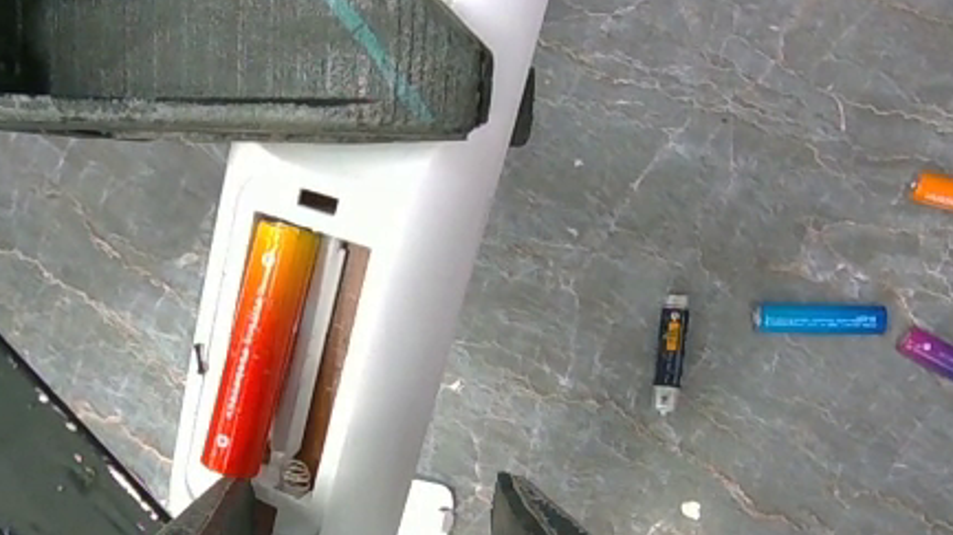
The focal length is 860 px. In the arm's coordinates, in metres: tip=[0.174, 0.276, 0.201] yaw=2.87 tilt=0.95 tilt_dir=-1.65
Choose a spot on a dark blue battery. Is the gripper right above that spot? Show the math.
Dark blue battery: pixel (769, 318)
Where the gripper would land: (368, 491)
Gap right in the picture ≈ 0.098 m
Gap up in the picture ≈ 0.048 m
Picture right, in the arm's axes = (cos(yaw), sin(yaw)) = (cos(2.87), sin(2.87)) = (-0.963, 0.268)
Picture up, in the arm's axes = (-sin(yaw), cos(yaw)) = (-0.268, -0.963)
Move = gap right × picture right + gap up × picture up = 0.098 × (-0.963, 0.268) + 0.048 × (-0.268, -0.963) = (-0.107, -0.020) m
New position = tip + move = (0.174, 0.276) + (-0.107, -0.020) = (0.067, 0.256) m
Distance to move = √((-0.107)² + (-0.020)²) = 0.109 m
Lined up (within 0.02 m)? 0.109 ≥ 0.02, so no
